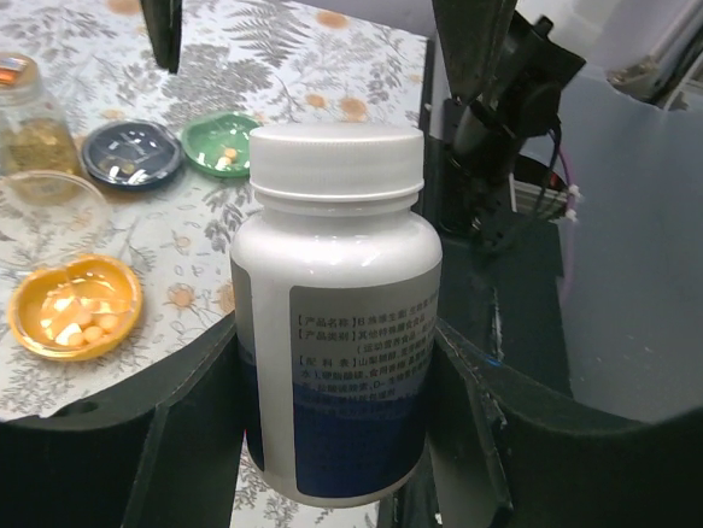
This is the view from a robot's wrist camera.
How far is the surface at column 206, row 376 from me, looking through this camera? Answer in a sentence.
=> The depth is 95mm.
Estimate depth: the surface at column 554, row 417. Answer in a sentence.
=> Its depth is about 69mm.
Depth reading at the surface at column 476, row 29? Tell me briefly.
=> Around 139mm.
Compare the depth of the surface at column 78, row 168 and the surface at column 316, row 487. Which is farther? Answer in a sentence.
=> The surface at column 78, row 168 is the farther one.
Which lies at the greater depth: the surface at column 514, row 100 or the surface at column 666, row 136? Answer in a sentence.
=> The surface at column 666, row 136 sits farther back.
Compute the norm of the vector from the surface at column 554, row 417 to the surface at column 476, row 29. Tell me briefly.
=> Straight line: 115mm.
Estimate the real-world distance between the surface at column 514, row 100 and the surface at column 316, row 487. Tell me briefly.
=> Close to 333mm.
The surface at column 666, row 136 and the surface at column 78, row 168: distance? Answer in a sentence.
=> They're about 642mm apart.
